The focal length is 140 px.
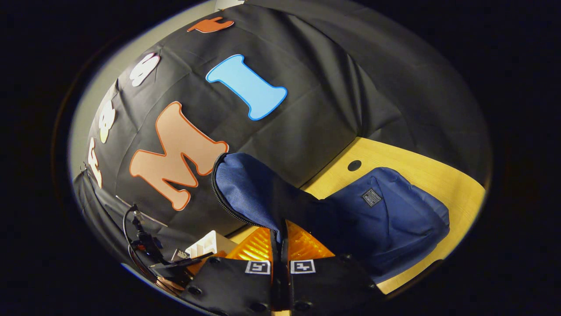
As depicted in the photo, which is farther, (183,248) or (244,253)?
(183,248)

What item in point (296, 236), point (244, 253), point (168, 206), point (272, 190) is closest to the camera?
point (244, 253)

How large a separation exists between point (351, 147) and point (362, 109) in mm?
201

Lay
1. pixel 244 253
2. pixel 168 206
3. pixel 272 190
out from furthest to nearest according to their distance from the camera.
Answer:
pixel 168 206 → pixel 272 190 → pixel 244 253

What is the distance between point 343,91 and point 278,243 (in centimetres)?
58.2

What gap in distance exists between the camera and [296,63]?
0.40 m

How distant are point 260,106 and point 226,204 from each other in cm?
38.9

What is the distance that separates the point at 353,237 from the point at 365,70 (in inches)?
26.49

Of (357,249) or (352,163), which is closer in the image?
(357,249)

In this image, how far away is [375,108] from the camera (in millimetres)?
479

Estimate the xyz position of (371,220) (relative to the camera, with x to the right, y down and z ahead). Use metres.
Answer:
(0.192, 0.141, 0.227)

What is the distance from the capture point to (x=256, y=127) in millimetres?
433

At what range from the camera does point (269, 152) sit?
461 mm

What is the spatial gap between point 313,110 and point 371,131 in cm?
32.2

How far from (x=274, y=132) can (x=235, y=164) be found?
1.102ft

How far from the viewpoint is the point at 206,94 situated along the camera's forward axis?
0.37 m

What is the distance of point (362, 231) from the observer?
0.22 metres

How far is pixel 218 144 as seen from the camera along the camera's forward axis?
0.41 meters

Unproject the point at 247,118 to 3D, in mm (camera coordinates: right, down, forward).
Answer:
(-107, -156, 421)

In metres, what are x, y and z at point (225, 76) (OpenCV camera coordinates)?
(-0.188, -0.329, 0.367)

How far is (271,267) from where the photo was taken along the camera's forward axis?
55 mm

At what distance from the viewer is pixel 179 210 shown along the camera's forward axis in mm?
414

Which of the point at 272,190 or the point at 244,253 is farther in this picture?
the point at 272,190
